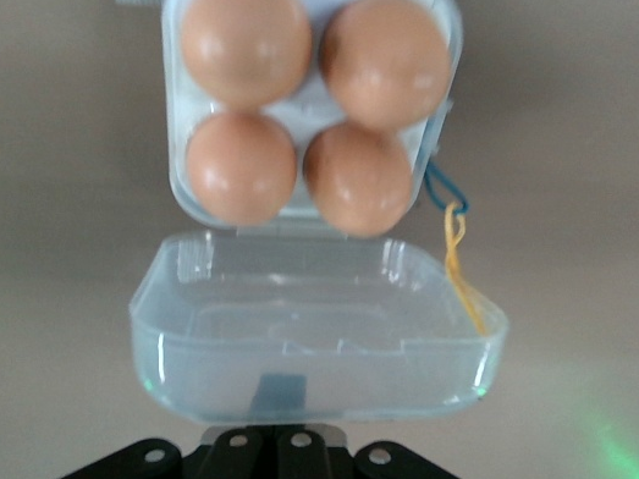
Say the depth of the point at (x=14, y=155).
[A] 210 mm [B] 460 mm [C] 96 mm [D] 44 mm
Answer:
[A] 210 mm
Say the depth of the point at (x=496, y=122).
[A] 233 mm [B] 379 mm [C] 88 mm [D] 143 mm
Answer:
[A] 233 mm
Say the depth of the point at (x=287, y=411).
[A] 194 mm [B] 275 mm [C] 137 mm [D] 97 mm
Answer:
[C] 137 mm
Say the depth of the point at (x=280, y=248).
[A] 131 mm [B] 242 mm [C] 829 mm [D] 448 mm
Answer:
[B] 242 mm
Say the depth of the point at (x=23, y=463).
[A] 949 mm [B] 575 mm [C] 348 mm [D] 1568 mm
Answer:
[C] 348 mm
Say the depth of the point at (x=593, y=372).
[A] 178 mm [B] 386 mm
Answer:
[B] 386 mm
